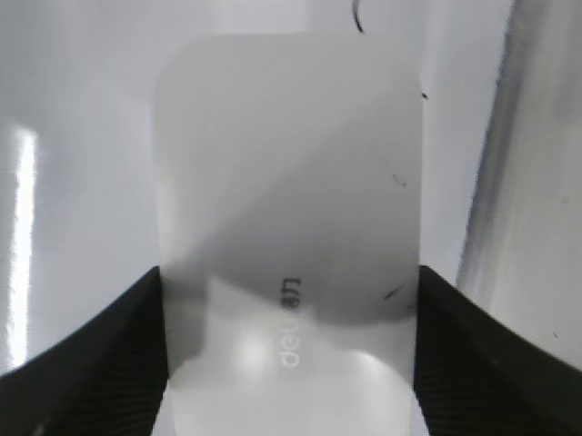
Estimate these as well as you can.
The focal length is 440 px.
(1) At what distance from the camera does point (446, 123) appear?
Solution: 10.7 in
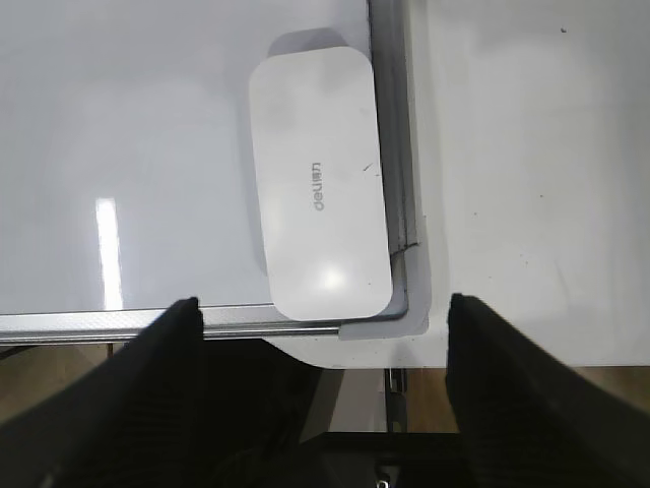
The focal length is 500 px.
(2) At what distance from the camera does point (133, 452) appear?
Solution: 3.2 in
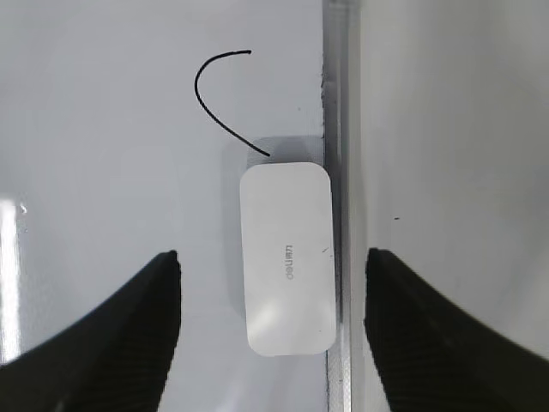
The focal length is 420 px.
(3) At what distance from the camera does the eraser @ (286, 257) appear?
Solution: 11.1 in
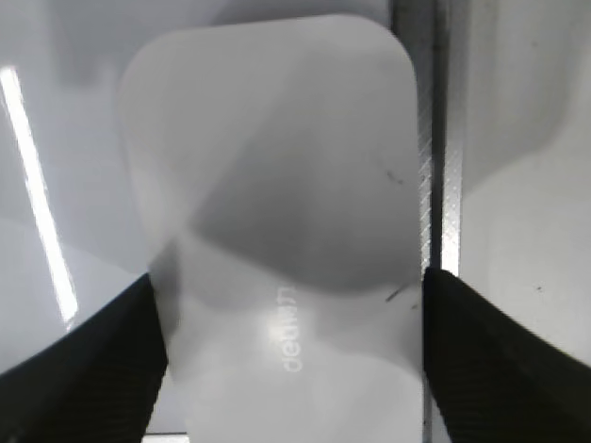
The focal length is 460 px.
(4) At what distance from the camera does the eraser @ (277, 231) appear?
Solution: 4.0 in
